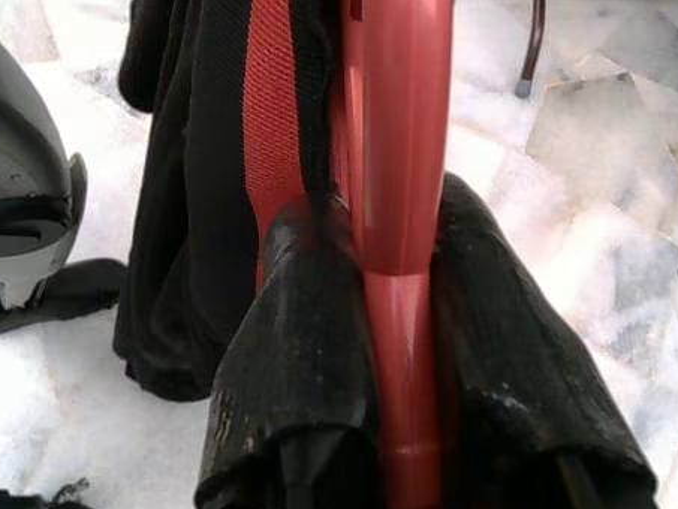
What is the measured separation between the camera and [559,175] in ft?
3.43

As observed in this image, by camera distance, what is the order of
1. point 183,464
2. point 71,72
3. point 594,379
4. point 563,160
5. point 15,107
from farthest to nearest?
1. point 563,160
2. point 71,72
3. point 183,464
4. point 15,107
5. point 594,379

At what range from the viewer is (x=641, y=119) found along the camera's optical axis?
45.08 inches

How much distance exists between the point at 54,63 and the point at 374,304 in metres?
0.98

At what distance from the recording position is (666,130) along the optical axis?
1.15 meters

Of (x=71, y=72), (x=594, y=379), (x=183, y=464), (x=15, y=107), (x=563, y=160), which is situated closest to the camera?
(x=594, y=379)

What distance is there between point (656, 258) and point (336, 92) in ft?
3.56

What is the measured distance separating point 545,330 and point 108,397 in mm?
763

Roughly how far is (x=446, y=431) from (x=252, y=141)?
6.3 cm

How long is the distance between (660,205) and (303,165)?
3.746ft

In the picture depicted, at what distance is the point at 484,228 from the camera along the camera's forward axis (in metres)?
0.07

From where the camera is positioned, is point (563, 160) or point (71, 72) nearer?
point (71, 72)

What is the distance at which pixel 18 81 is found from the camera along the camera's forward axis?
0.36 metres

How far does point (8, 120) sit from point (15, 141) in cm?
1.9

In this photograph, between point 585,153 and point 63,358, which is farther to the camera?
point 585,153

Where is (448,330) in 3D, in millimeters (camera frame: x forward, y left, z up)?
(62, -11, -8)

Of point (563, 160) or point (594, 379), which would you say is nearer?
point (594, 379)

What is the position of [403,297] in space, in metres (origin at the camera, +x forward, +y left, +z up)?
(0.065, -0.007, -0.005)

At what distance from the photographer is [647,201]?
1.07m

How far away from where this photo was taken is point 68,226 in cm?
47.1

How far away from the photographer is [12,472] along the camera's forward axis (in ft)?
2.25

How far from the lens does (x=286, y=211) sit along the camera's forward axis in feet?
0.28

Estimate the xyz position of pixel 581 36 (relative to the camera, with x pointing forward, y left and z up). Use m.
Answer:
(1.185, -0.477, 0.428)
